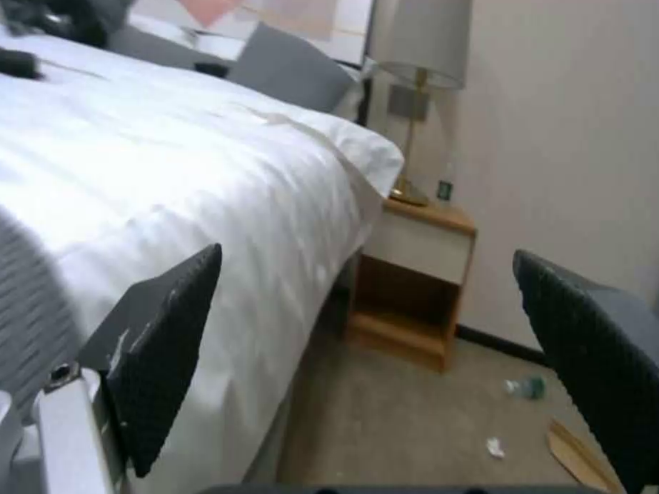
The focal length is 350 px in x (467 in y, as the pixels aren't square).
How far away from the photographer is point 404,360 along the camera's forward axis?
130.7 cm

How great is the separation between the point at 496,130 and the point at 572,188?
34.1cm

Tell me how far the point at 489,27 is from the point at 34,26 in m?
1.523

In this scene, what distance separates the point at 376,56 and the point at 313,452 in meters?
1.082

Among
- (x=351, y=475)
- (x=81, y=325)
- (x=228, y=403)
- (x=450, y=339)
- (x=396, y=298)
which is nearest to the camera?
(x=81, y=325)

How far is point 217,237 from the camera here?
28.6 cm

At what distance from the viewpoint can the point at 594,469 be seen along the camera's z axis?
3.312 feet

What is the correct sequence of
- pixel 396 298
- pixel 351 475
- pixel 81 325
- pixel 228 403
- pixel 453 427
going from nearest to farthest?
pixel 81 325, pixel 228 403, pixel 351 475, pixel 453 427, pixel 396 298

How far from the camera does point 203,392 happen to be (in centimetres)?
23.7

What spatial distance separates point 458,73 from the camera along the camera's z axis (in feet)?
3.910

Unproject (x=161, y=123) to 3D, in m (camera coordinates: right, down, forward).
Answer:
(-0.248, -0.136, 0.514)

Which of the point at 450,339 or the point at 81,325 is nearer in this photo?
the point at 81,325

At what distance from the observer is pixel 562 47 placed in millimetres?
1315

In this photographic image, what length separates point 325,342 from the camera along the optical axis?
129.0 centimetres

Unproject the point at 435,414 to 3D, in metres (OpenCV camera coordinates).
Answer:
(0.330, 0.394, 1.100)

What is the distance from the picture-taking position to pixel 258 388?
0.346 metres

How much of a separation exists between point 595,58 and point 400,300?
39.06 inches

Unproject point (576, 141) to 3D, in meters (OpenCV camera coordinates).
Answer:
(0.951, -0.304, 1.363)

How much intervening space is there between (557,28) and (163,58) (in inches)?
55.49

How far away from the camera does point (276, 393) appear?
0.419m

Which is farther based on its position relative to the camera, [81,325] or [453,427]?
[453,427]

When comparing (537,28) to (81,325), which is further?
(537,28)

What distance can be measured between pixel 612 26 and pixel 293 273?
1.487 metres
